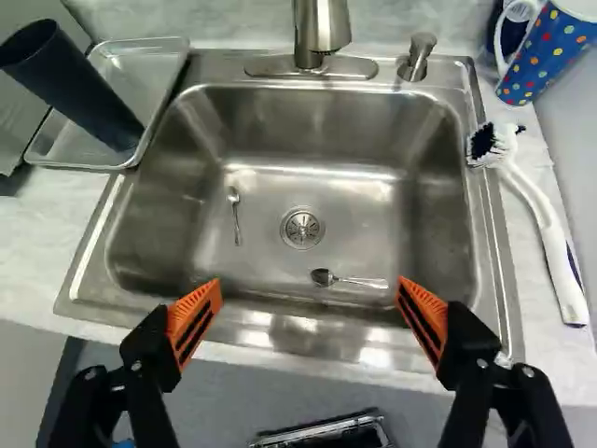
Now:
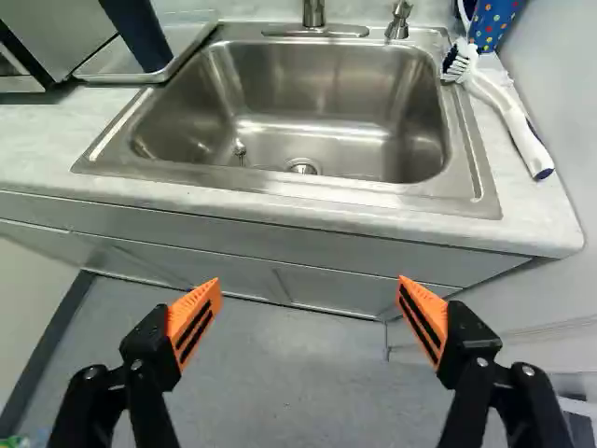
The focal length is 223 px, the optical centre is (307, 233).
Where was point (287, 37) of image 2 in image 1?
[276, 80]
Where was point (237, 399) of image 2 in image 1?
[253, 412]
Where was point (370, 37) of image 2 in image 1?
[378, 80]
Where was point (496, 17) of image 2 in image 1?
[542, 73]
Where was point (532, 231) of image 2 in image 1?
hidden
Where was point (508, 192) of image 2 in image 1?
[536, 343]
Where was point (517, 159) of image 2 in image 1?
[550, 292]
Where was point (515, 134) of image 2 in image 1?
[551, 264]
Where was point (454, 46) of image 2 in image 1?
[489, 126]
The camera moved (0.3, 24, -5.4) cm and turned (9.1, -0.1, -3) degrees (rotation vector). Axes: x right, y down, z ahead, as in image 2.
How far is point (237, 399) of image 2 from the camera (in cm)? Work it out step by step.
Same point in image 1: (253, 412)
Lens distortion: small
Corrected for the turn = (253, 412) rotated by (-9.1, 0.1, 3) degrees = (233, 475)
Parallax in y = 475 − 399 = 76 px
Pixels from centre = 475 − 233 = 242 px
Depth = (focal length × move down − pixels from centre × move ahead) ÷ parallax = (223 × 24 − 242 × (-5.4)) ÷ 76 = (5352 − (-1306.8)) ÷ 76 = 6658.8 ÷ 76 = 87.6 cm
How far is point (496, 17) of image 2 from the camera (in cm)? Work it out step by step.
Same point in image 1: (542, 73)
Lens distortion: too large to triangulate
Depth by eye ≈ 38.9 cm
